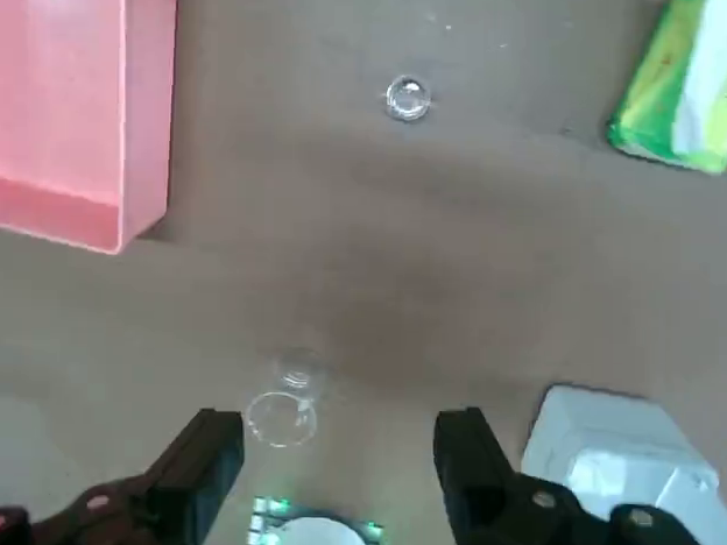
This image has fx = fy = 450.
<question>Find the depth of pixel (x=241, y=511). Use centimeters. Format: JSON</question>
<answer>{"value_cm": 69.7}</answer>
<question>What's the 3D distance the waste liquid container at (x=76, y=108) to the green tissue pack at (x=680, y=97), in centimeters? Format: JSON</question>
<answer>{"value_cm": 57.7}</answer>
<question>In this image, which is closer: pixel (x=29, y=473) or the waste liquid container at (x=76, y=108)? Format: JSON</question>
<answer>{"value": "waste liquid container at (x=76, y=108)"}</answer>
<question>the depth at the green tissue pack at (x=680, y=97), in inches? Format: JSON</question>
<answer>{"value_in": 13.6}</answer>
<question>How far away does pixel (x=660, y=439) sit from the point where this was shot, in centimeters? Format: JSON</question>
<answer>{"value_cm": 46.9}</answer>
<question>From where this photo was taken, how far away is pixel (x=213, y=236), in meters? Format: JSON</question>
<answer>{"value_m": 0.529}</answer>
